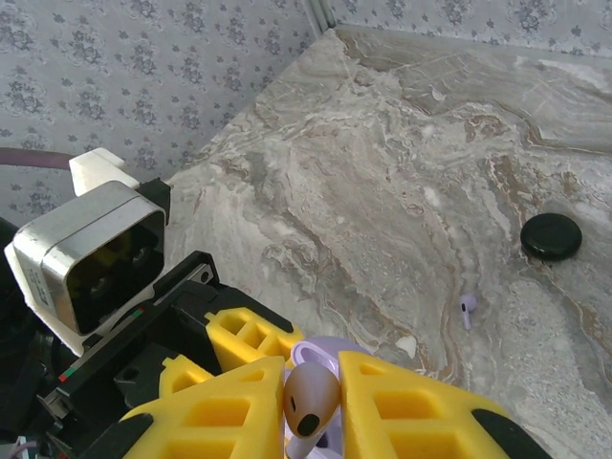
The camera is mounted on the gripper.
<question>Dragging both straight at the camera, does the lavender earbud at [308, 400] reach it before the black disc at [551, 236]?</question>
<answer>Yes</answer>
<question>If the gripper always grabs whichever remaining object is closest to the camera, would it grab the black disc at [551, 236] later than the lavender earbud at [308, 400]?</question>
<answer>Yes</answer>
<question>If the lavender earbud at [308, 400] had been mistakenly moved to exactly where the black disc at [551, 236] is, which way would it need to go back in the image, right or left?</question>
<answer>Left</answer>
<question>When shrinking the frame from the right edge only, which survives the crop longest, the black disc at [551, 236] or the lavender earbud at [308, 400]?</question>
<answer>The lavender earbud</answer>
